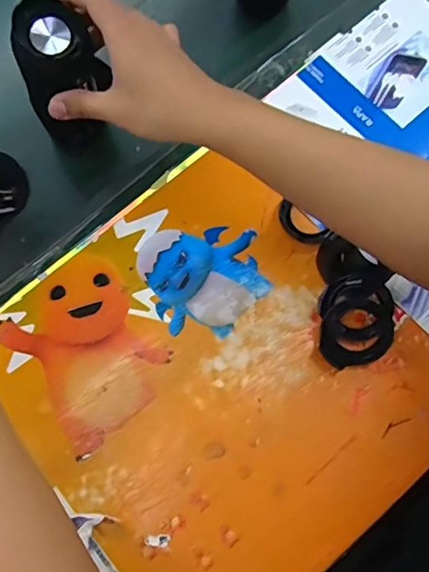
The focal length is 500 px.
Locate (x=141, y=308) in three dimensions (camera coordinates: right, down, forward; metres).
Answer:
(-0.073, 0.023, 0.482)

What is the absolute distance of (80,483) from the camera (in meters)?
0.433

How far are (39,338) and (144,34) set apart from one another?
0.280 metres

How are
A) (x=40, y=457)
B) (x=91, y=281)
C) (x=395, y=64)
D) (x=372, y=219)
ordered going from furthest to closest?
1. (x=395, y=64)
2. (x=91, y=281)
3. (x=40, y=457)
4. (x=372, y=219)

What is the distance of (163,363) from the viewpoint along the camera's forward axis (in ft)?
1.545

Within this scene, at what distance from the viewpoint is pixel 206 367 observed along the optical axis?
0.473 m

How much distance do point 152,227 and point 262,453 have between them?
9.61 inches

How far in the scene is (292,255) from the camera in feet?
1.681

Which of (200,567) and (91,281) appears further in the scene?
(91,281)

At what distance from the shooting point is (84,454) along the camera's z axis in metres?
0.441

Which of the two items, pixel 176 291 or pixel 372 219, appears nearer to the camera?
pixel 372 219

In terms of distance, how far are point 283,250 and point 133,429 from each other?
0.230m

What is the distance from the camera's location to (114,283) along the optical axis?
0.487 meters

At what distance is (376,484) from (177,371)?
20.5cm

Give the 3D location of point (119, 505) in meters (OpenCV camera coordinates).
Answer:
(-0.085, 0.195, 0.428)

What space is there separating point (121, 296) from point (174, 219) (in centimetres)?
9.8

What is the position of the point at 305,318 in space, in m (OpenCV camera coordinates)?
(0.087, 0.033, 0.494)

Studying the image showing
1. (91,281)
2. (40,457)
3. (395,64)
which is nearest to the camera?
(40,457)

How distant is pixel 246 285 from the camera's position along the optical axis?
0.499m

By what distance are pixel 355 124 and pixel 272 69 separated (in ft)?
0.365

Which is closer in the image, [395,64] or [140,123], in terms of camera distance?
[140,123]

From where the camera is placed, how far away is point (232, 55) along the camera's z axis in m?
0.616

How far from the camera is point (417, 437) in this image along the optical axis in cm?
46.5
